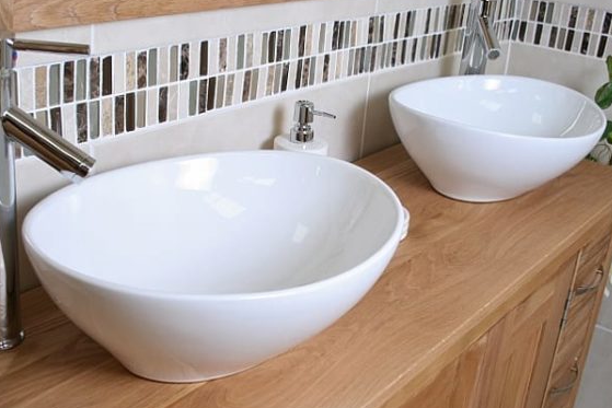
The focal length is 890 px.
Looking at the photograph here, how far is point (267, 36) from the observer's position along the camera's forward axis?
134cm

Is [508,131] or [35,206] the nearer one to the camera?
[35,206]

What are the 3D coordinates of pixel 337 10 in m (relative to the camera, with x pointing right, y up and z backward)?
(0.05, 0.32, -1.47)

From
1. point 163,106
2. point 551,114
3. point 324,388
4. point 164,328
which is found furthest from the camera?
point 551,114

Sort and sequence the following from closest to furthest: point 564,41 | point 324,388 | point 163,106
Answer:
point 324,388, point 163,106, point 564,41

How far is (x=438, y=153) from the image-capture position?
145 cm

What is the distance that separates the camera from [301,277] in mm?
1089

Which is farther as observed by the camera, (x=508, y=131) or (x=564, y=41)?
(x=564, y=41)

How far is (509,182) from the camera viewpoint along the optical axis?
1.46 m

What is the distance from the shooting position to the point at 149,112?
1.19 meters

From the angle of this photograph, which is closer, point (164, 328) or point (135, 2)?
point (164, 328)

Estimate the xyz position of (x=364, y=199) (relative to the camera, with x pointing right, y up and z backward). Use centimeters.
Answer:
(7, 1, -113)

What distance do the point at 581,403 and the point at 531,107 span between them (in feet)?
3.23

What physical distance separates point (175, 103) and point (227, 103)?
0.35 feet

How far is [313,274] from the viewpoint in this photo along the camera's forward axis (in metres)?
1.08

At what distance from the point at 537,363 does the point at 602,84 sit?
2.54 ft

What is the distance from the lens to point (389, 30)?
1.62 meters

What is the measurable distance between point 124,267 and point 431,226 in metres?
0.56

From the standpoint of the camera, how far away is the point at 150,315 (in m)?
0.80

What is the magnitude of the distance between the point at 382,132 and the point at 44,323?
2.83 ft

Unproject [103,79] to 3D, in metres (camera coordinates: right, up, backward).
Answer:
(-0.25, 0.15, -1.11)

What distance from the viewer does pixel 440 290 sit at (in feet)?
3.95

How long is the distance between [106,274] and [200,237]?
0.49 ft
